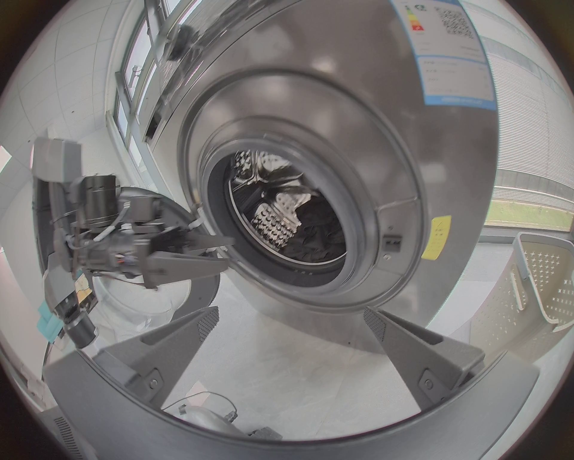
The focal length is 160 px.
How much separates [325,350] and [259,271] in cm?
37.0

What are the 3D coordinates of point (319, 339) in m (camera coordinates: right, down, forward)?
(0.114, 0.394, 0.480)

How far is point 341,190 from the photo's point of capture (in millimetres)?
154

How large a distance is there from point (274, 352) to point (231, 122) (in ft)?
2.188

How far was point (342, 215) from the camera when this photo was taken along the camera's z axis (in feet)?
0.559

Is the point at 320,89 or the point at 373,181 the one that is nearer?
the point at 320,89

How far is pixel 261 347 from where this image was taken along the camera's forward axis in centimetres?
51.2

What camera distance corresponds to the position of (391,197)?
0.425 feet

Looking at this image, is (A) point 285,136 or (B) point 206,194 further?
(B) point 206,194

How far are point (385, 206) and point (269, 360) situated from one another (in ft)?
2.015

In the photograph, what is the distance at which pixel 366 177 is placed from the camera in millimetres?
132

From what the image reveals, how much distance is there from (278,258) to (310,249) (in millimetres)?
87

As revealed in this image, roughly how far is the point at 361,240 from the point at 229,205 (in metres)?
0.295

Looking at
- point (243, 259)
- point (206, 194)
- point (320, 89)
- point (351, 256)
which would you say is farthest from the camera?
point (243, 259)

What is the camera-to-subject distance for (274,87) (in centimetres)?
11.4

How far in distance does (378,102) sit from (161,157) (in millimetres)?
424

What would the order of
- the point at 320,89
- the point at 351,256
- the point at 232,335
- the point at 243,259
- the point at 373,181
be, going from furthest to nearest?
the point at 232,335 → the point at 243,259 → the point at 351,256 → the point at 373,181 → the point at 320,89

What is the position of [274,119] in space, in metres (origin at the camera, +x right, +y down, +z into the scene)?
(-0.013, -0.112, 0.138)

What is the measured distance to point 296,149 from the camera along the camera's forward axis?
0.149 m

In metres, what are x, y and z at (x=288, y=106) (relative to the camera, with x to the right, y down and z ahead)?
(0.001, -0.115, 0.122)

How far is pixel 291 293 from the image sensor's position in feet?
1.192

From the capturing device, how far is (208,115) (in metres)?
0.166

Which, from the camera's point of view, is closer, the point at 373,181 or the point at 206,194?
the point at 373,181
